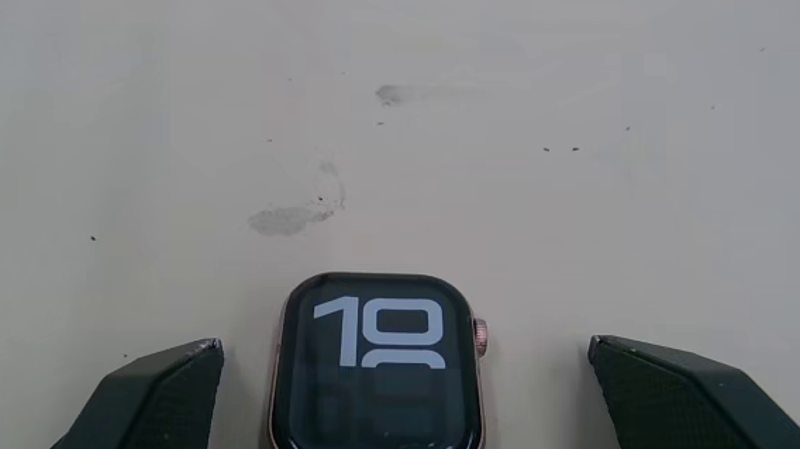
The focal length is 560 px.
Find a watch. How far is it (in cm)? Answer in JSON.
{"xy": [376, 399], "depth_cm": 9.0}
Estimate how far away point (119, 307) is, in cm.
10.8
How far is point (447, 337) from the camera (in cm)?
9.8
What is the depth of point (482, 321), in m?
0.106
